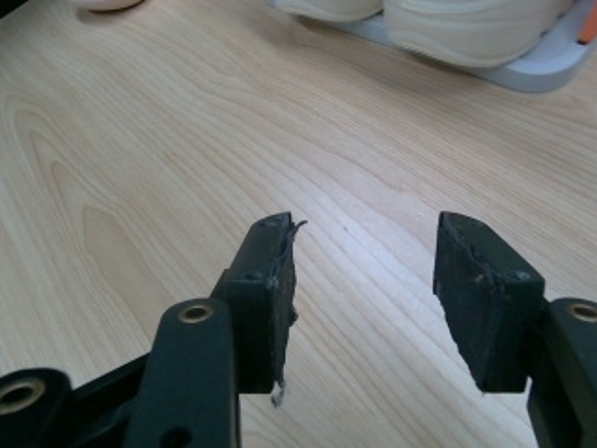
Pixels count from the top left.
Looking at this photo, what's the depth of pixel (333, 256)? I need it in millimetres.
Approximately 195 millimetres.
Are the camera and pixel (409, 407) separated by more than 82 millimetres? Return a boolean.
True
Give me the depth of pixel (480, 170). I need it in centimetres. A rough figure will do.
Roughly 19 centimetres from the viewpoint.
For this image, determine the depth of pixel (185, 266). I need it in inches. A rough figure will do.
The depth is 9 inches.
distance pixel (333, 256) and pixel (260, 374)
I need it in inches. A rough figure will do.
Looks like 5 inches.
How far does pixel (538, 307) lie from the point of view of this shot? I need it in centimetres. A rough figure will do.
Looks like 7 centimetres.
